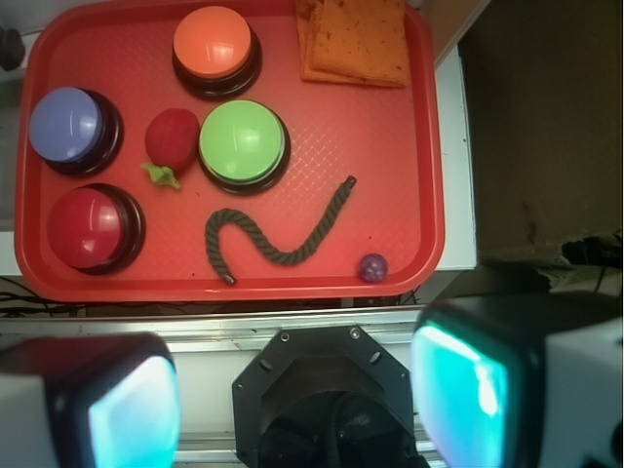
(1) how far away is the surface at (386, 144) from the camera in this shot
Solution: About 31.0 centimeters.
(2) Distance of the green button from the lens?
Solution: About 27.0 centimeters.
